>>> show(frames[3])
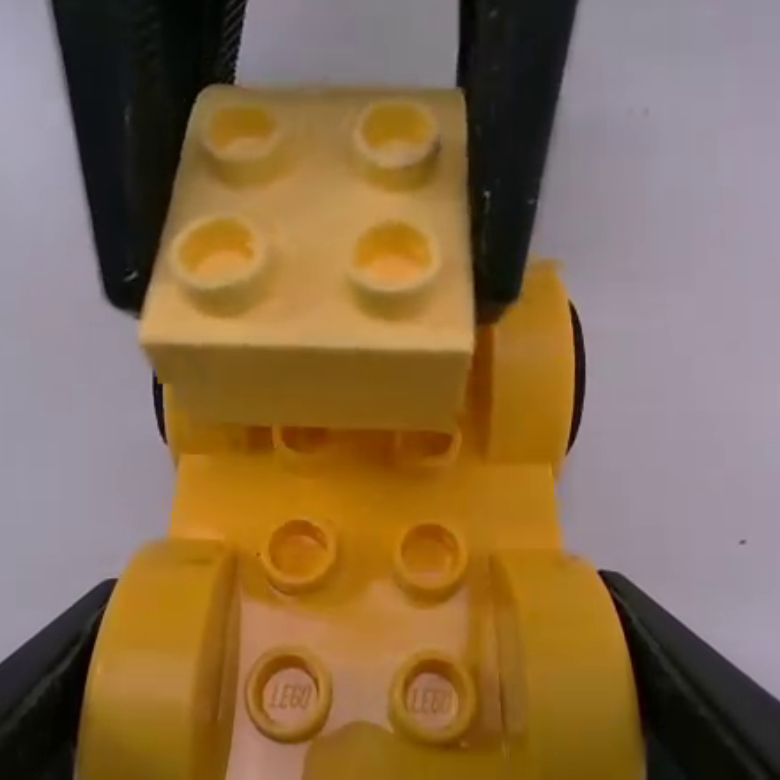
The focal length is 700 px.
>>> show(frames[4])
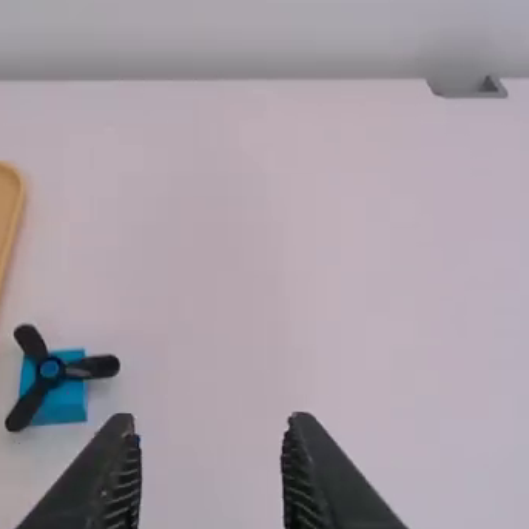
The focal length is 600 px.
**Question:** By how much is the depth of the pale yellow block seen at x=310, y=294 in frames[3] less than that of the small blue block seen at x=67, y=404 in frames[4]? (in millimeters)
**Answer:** 222 mm.

